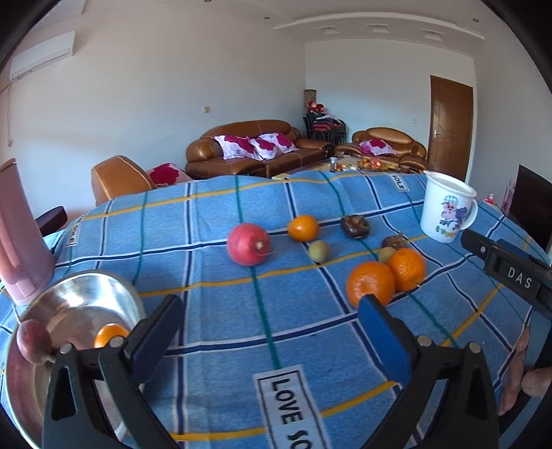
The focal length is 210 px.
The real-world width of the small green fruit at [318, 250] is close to 2.5 cm.
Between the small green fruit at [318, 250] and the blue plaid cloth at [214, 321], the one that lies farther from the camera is the small green fruit.
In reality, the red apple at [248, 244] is 5.0 cm wide.
